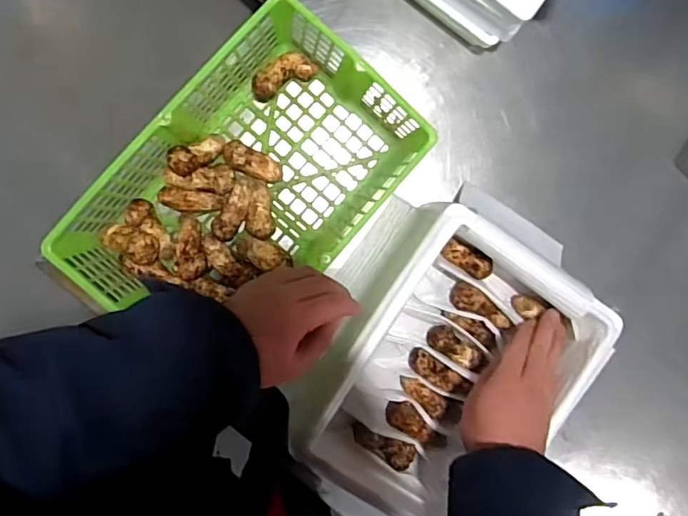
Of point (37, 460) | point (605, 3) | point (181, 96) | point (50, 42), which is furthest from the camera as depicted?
point (50, 42)

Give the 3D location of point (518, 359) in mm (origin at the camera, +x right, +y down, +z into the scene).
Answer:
(174, 101, 535)

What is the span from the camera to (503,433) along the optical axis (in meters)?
0.496

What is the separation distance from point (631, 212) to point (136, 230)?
1.947 ft

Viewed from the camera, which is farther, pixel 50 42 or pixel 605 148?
pixel 50 42

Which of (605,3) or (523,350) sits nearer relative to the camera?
(523,350)

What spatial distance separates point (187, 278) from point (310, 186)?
17.3 centimetres

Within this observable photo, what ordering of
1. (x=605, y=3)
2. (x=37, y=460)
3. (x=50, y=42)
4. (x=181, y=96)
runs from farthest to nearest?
1. (x=50, y=42)
2. (x=605, y=3)
3. (x=181, y=96)
4. (x=37, y=460)

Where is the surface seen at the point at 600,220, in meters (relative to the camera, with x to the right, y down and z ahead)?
(0.329, -0.048, 0.673)

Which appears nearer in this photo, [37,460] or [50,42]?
[37,460]

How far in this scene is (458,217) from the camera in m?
0.520

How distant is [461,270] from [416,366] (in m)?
0.120

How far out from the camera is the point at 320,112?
24.44 inches

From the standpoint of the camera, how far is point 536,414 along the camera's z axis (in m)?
0.524

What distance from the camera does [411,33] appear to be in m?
0.626

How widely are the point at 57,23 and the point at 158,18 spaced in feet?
0.845

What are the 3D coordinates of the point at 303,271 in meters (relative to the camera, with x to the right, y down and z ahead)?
(-0.036, 0.012, 0.483)

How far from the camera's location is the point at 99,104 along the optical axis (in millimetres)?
1503

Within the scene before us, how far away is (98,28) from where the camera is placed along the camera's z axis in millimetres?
1452

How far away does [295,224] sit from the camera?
63.6cm

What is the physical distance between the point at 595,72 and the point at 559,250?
0.750 ft

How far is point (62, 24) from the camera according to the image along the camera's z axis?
1430 millimetres

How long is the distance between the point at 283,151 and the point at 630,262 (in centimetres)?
46.4
